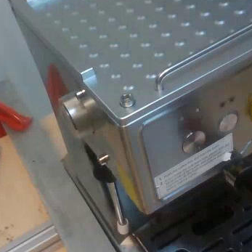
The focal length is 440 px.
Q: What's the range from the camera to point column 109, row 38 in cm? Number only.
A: 32
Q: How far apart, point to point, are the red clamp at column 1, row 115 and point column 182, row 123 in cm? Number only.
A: 51
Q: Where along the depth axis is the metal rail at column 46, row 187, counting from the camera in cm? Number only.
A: 61
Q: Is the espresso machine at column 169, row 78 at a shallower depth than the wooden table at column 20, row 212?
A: Yes
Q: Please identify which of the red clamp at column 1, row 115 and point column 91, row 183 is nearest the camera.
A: point column 91, row 183
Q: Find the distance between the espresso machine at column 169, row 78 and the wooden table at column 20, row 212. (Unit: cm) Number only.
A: 44
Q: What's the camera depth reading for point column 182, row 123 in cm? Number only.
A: 29
